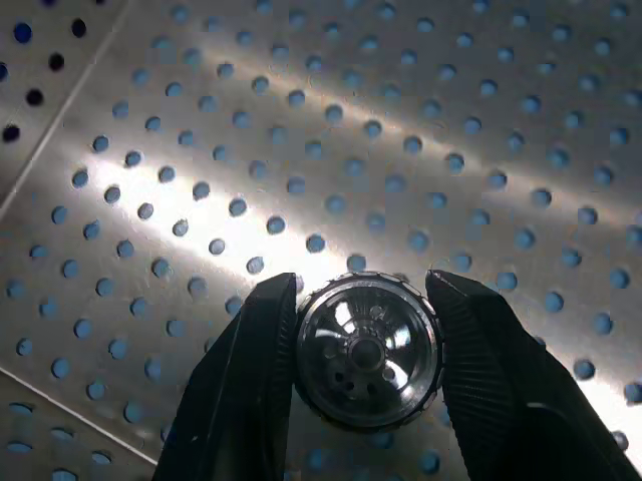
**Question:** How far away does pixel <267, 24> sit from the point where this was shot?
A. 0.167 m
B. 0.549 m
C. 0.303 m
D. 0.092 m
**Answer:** A.

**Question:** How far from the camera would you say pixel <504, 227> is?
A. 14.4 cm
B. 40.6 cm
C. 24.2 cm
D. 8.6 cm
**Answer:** A.

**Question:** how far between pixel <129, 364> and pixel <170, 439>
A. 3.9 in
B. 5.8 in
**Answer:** A.

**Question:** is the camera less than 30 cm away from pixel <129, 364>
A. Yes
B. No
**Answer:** A.

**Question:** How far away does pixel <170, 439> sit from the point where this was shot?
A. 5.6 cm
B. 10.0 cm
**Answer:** A.

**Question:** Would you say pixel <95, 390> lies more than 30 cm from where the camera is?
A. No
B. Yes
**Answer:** A.

